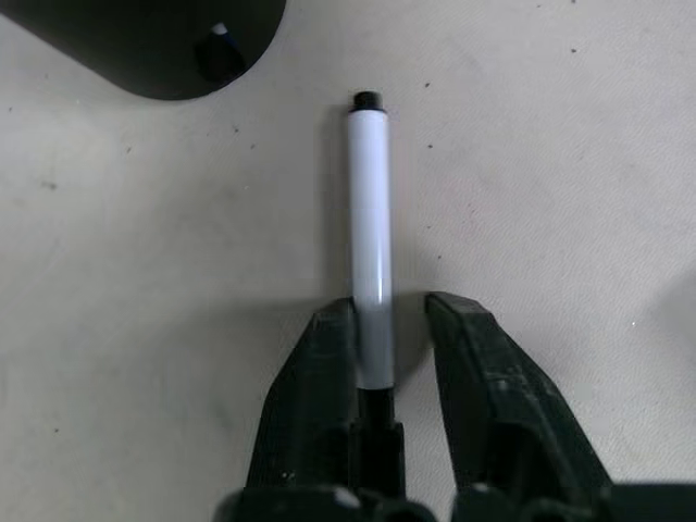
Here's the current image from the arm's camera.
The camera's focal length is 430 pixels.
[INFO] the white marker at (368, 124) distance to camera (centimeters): 10.5
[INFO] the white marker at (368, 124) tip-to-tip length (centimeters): 7.3
